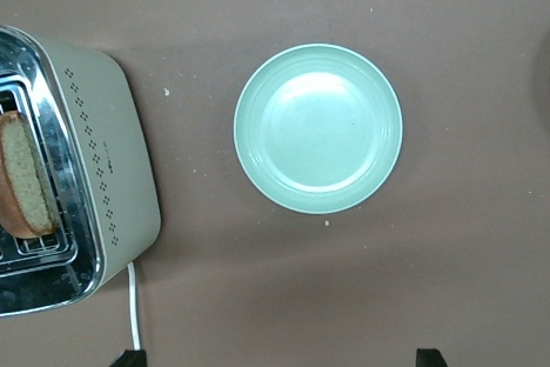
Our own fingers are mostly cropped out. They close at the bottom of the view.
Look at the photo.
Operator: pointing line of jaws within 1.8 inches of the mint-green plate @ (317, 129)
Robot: No
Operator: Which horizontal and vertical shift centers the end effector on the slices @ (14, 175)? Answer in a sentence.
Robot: In its own frame, the gripper should go toward the slices @ (14, 175) by 8.8 inches to the left and 2.1 inches up.
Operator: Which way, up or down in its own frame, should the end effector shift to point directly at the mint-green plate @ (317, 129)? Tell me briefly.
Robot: It's up in the gripper's frame.
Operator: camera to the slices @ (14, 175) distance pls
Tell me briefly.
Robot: The slices @ (14, 175) are at a depth of 14.0 inches.
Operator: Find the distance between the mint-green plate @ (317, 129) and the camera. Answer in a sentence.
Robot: The camera sees the mint-green plate @ (317, 129) at a depth of 21.8 inches.
